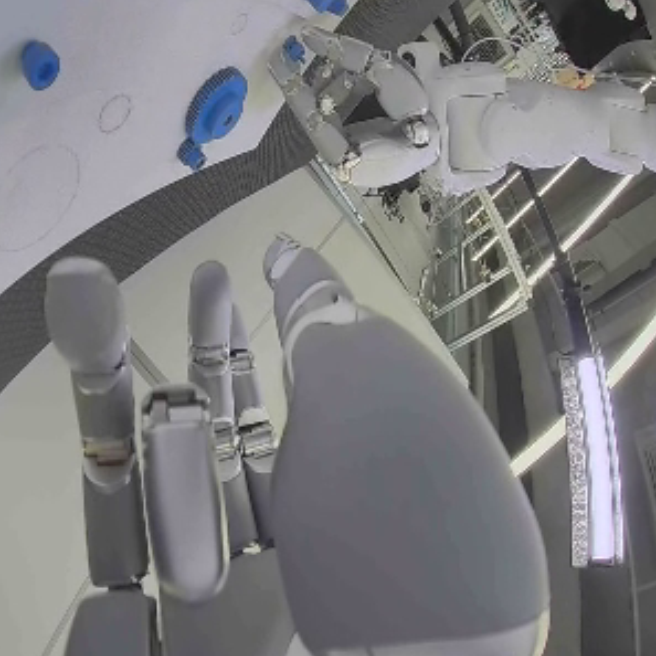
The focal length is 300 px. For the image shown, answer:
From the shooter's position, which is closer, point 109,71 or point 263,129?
point 109,71

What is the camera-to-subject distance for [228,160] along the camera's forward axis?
0.35 m

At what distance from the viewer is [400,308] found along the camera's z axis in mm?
1288

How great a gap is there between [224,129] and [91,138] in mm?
119

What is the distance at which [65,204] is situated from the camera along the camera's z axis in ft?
0.49

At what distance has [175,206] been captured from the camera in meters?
0.32

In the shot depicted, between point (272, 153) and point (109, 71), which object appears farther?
point (272, 153)

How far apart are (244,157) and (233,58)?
0.650 ft

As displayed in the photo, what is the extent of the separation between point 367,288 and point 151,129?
1.09 metres

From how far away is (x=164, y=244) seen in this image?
1.203ft

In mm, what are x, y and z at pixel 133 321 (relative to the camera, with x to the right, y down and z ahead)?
(-661, -31, 888)

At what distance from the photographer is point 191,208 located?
36.7 centimetres

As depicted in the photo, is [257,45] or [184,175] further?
[184,175]

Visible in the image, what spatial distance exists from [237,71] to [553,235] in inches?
29.87

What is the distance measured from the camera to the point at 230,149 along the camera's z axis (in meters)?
0.32

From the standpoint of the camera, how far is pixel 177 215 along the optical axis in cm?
34.4

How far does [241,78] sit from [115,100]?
4.49 inches

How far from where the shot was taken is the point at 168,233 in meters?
0.36

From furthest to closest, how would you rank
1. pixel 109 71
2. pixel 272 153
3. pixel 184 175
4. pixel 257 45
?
pixel 272 153
pixel 184 175
pixel 257 45
pixel 109 71

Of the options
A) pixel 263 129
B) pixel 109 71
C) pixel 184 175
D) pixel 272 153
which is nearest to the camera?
pixel 109 71

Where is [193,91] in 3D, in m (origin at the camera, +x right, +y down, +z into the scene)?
(-0.100, -0.148, 0.191)

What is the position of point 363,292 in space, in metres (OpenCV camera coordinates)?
(0.144, -0.116, 1.216)

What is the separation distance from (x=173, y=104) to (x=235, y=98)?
0.06 metres
